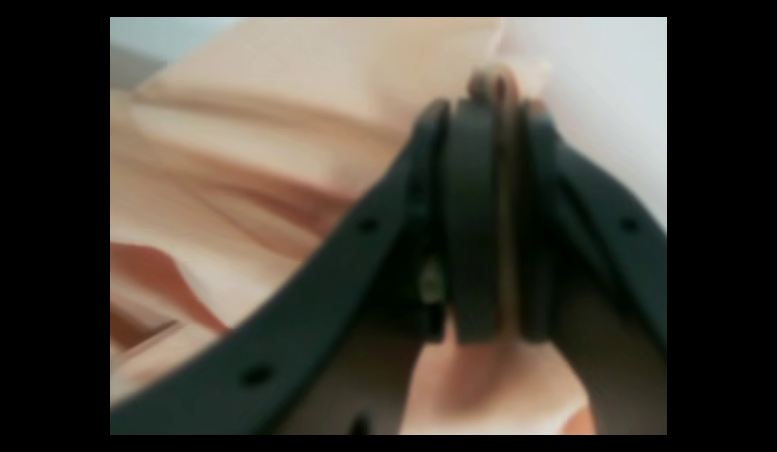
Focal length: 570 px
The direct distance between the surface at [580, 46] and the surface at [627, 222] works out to eleven centimetres.
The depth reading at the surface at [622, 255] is seven centimetres.
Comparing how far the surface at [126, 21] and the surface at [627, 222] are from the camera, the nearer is the surface at [627, 222].
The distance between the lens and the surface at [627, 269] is seven centimetres.
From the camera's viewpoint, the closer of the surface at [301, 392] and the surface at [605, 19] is the surface at [301, 392].
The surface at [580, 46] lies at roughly seventeen centimetres from the camera.
